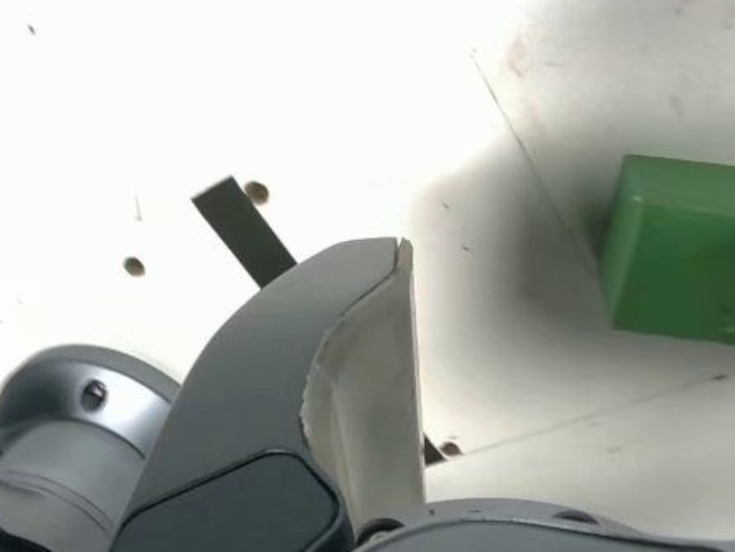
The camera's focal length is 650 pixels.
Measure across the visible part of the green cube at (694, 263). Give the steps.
True size ≈ 5.4 cm
Opposite edges: (683, 338), (709, 163)
Size in the image = √((709 - 683)² + (338 - 163)²) = 177 px
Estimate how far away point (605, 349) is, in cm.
24.1
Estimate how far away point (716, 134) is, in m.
0.194
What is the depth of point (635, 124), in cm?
19.6
